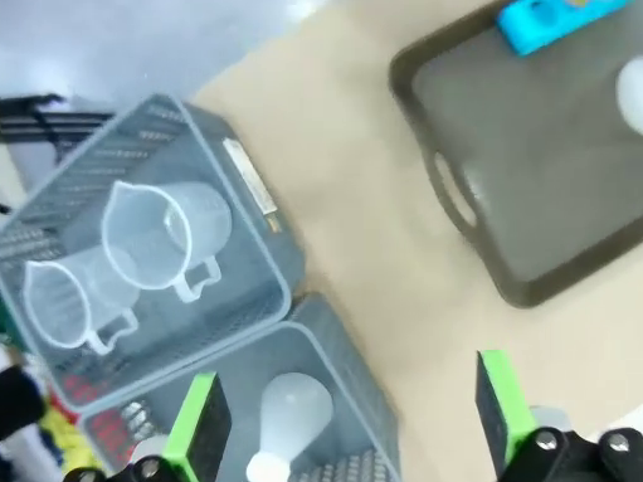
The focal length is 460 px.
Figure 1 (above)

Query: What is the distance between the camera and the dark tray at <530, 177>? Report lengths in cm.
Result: 43
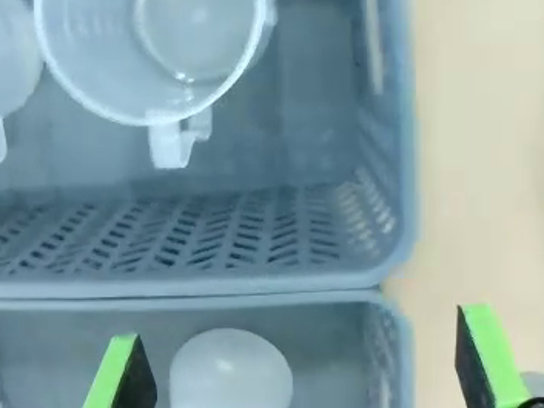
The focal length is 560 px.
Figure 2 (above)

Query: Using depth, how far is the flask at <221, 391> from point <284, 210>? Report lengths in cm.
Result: 12
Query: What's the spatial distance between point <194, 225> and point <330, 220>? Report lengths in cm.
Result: 7
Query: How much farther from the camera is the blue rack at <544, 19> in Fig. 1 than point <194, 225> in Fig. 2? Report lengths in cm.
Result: 6
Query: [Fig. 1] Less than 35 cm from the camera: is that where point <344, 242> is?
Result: No
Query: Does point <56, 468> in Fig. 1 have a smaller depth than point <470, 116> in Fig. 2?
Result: No
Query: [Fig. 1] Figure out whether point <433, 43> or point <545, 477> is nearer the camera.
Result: point <545, 477>
